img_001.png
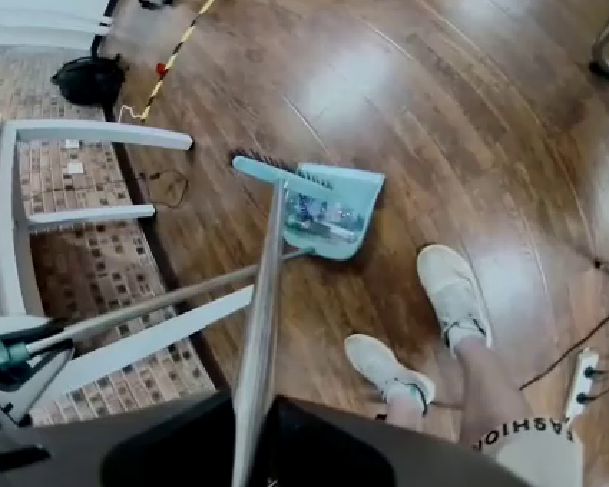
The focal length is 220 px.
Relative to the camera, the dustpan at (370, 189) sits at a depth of 55.9 centimetres.
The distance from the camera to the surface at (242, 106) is 71.8 centimetres.
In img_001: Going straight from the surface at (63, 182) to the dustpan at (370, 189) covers 148.7 centimetres.
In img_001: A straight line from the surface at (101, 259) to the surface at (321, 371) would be 113.2 centimetres long.
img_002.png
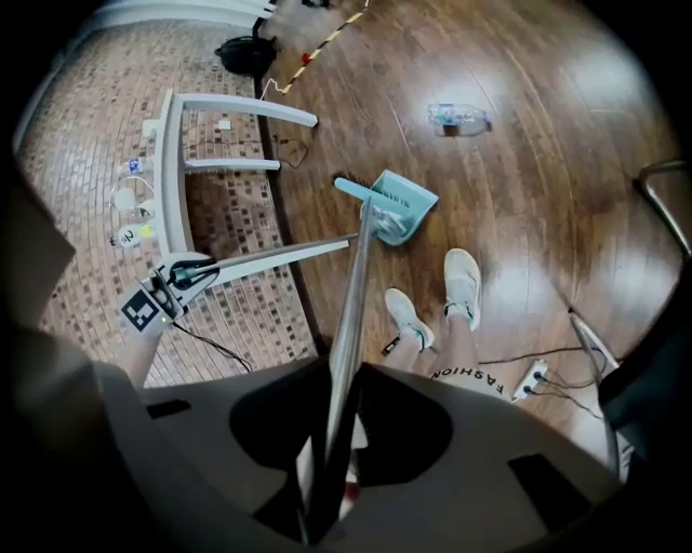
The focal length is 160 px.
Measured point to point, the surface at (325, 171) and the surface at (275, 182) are 57.8 centimetres apart.
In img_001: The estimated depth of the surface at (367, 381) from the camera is 63.1 centimetres.
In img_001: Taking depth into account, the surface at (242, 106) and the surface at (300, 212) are 46.2 centimetres apart.
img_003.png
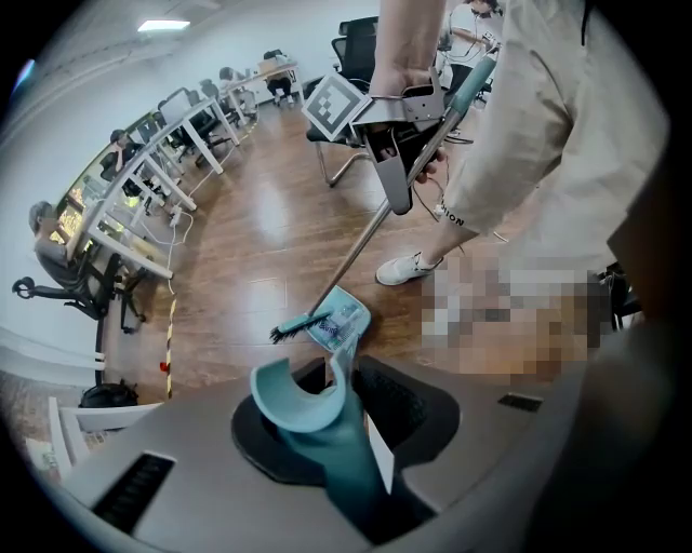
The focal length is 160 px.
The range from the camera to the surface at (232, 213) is 104.9 centimetres.
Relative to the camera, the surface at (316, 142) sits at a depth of 69.0 centimetres.
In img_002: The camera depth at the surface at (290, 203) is 111.0 centimetres.
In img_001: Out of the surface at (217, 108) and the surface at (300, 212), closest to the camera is the surface at (300, 212).
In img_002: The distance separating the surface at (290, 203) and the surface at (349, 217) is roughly 57.1 centimetres.
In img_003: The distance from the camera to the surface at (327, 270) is 80.6 centimetres.
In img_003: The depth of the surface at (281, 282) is 80.6 centimetres.
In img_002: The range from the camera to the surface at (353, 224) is 79.8 centimetres.
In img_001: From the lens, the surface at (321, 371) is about 70.8 centimetres away.
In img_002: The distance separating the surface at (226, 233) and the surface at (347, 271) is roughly 82.6 centimetres.
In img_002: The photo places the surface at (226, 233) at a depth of 91.2 centimetres.
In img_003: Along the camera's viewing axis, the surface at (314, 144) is 124.8 centimetres out.
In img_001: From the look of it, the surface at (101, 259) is 75.7 centimetres from the camera.
